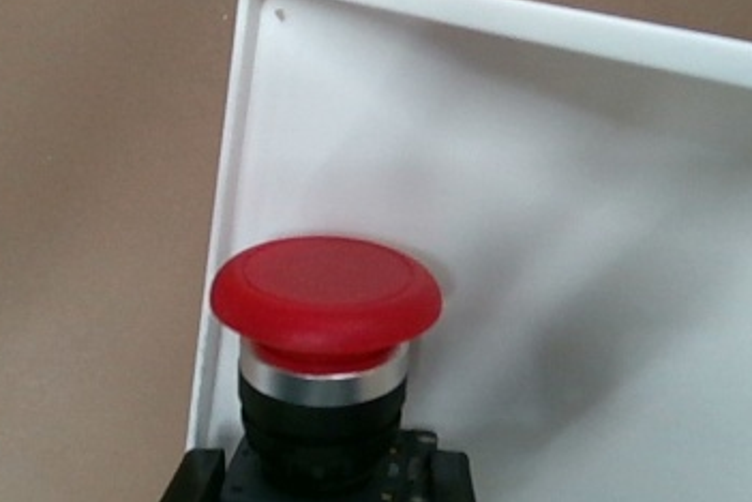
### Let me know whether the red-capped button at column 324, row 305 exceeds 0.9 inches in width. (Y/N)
Y.

